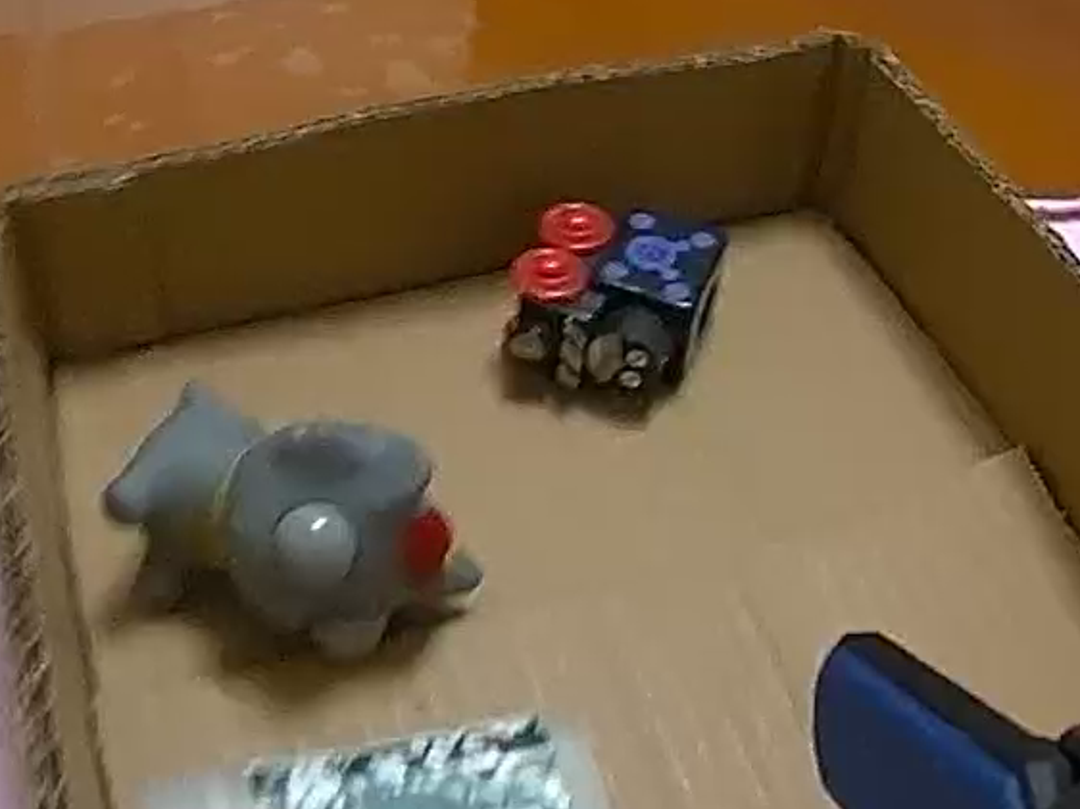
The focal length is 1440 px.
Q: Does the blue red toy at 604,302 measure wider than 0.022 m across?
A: Yes.
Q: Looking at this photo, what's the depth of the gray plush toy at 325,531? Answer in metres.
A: Approx. 0.281 m.
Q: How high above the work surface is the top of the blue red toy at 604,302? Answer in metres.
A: Approx. 0.043 m.
